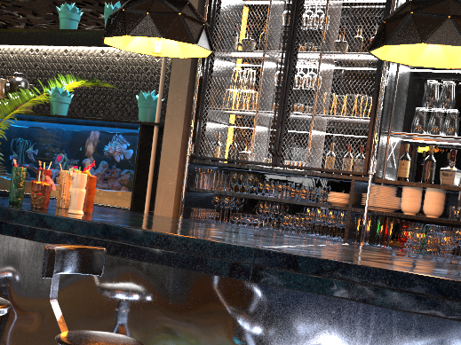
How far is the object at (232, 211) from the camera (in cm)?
669.6
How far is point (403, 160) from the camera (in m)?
6.016
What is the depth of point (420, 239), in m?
5.830
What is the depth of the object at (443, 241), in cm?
597.1
